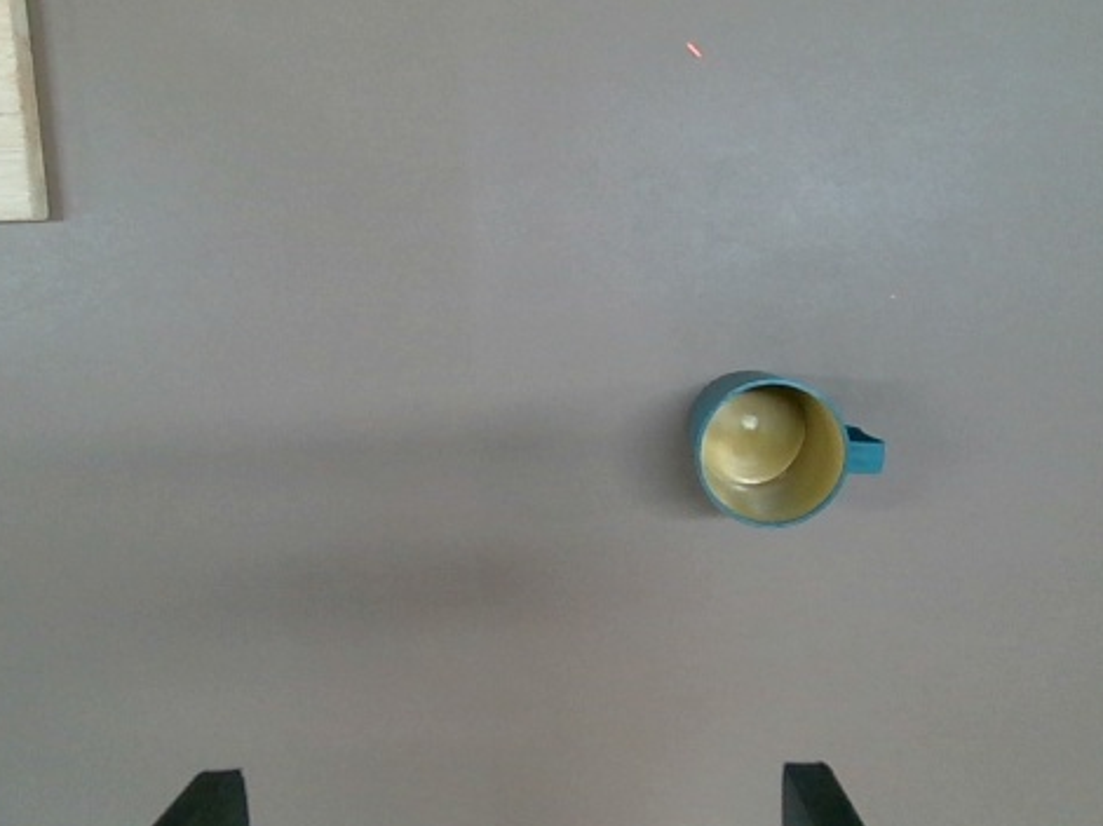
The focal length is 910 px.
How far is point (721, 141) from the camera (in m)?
0.553
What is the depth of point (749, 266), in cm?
56.5
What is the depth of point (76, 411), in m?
0.606
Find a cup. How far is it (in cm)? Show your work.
Position in the image: (775, 449)
Opposite edges: (701, 396), (830, 500)
Apparent span = sqrt((830 - 701)**2 + (500 - 396)**2) = 166 px
Real span ~ 9.9 cm
Distance from the camera = focal length * real span / apparent span = 910 * 9.9 / 166 = 54.3 cm
